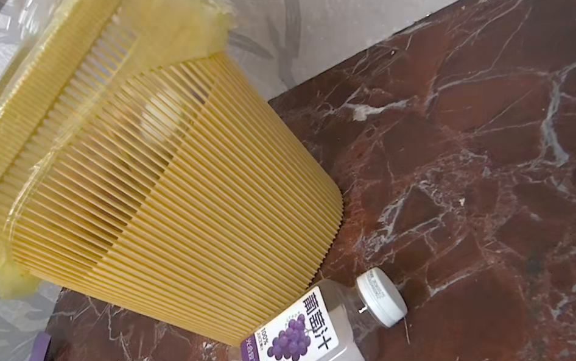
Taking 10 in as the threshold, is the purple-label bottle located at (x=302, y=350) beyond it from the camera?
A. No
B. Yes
B
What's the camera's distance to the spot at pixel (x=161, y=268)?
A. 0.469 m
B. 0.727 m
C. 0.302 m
C
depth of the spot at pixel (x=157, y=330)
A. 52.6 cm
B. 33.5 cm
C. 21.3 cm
A
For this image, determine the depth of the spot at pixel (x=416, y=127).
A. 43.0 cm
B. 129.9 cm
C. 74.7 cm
A
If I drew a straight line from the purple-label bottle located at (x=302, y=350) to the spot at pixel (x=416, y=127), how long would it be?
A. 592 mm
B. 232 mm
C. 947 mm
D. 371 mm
B
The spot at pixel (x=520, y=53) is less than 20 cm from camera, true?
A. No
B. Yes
A
